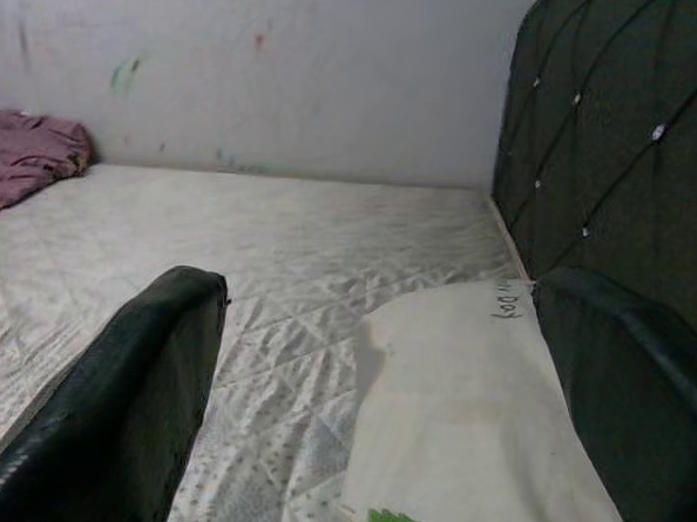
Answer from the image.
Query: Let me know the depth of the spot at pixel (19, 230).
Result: 1.077 meters.
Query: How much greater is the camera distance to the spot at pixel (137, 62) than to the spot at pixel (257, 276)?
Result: 0.479 meters.
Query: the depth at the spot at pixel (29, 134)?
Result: 1.433 meters.
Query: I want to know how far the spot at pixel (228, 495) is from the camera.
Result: 0.513 meters.
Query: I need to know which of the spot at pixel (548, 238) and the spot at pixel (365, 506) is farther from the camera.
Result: The spot at pixel (548, 238).
